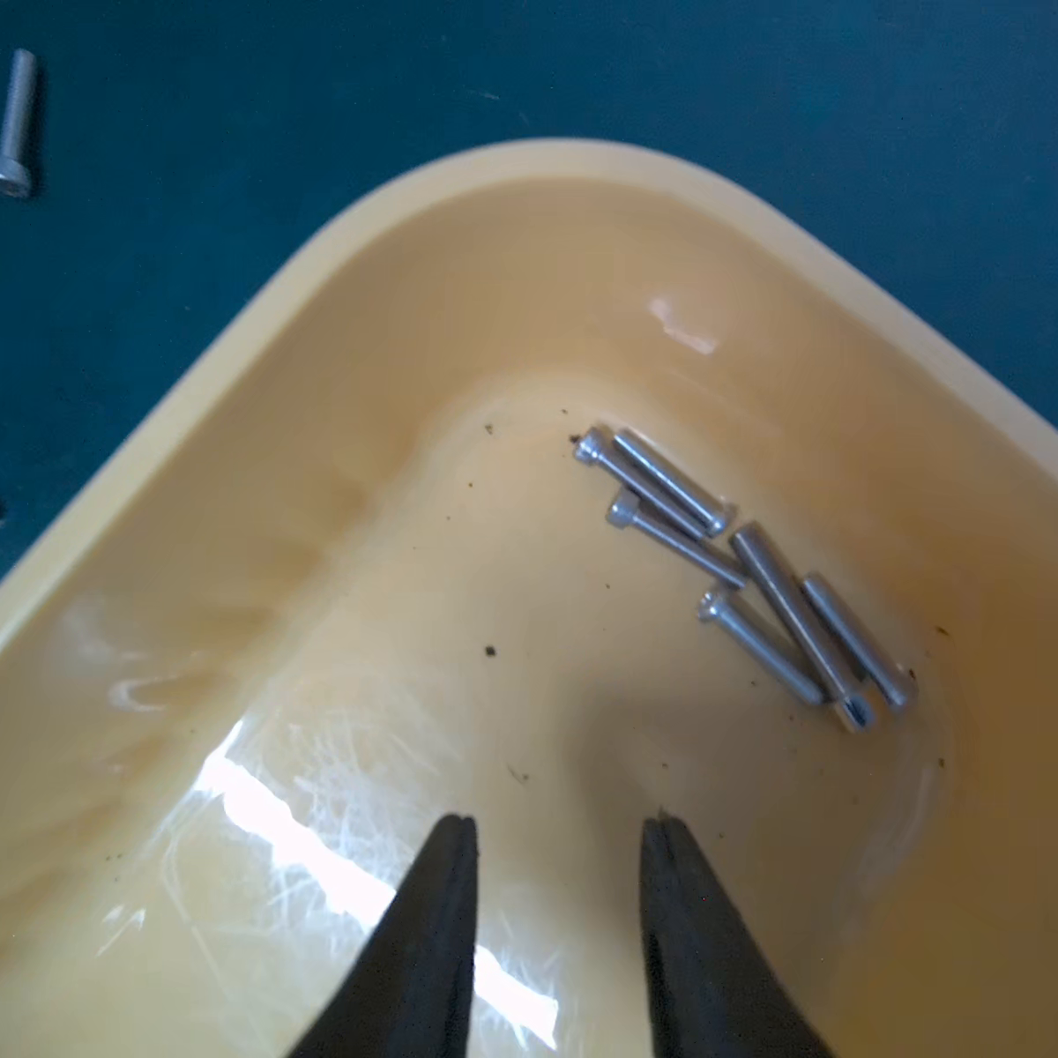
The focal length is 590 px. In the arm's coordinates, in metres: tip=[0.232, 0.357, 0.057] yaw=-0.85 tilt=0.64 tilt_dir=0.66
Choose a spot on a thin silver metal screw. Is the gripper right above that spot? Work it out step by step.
Thin silver metal screw: pixel (626, 512)
Spot straight below the gripper: (528, 791)
Offset right in the picture ~ 0.023 m
Offset up in the picture ~ 0.061 m
Picture right, in the arm's axes = (cos(yaw), sin(yaw)) = (cos(-0.85), sin(-0.85)) = (0.660, -0.751)
Picture up, in the arm's axes = (-sin(yaw), cos(yaw)) = (0.751, 0.660)
Move = offset right * picture right + offset up * picture up = 0.023 * (0.660, -0.751) + 0.061 * (0.751, 0.660) = (0.061, 0.023) m
Target = tip + move = (0.232, 0.357) + (0.061, 0.023) = (0.293, 0.380) m
Length of the move = sqrt(0.061**2 + 0.023**2) = 0.065 m
Lined up (within 0.02 m)? 0.065 >= 0.02, so no
